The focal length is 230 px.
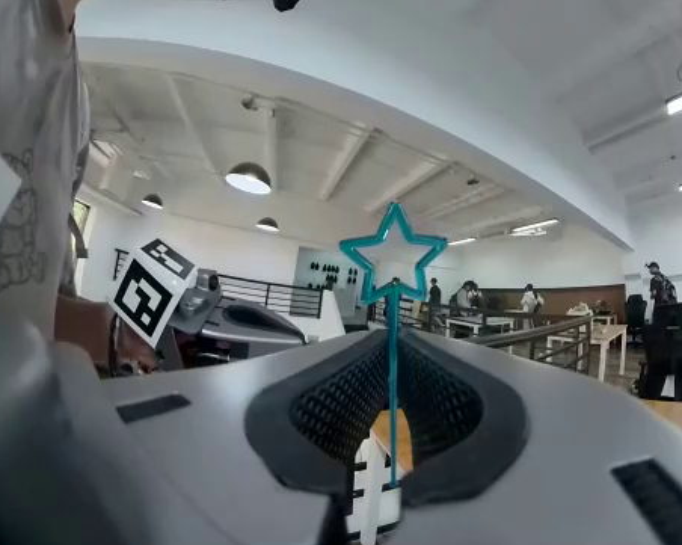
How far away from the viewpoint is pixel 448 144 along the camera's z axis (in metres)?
1.113

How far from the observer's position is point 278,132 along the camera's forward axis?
12.120 feet

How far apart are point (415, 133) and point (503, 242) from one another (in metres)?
6.254

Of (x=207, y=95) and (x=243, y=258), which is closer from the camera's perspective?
(x=207, y=95)

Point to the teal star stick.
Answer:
(393, 252)

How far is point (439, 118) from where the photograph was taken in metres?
1.010

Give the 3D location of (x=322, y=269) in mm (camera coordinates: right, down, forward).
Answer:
(-659, -99, 8138)

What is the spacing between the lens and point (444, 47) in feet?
3.484

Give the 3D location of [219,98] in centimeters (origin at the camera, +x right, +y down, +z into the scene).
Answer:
(-208.9, -256.6, 289.4)

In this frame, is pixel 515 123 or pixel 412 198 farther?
pixel 412 198

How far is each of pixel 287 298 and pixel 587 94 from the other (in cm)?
781.2

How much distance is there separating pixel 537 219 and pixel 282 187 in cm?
701.2

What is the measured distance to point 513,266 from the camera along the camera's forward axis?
5.278 meters

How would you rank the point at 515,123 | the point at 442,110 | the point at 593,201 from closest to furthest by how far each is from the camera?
the point at 442,110 → the point at 515,123 → the point at 593,201

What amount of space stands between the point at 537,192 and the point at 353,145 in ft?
10.320

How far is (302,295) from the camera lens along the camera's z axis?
282.00 inches

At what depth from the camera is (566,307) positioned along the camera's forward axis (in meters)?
3.840

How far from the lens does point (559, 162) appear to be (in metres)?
1.380
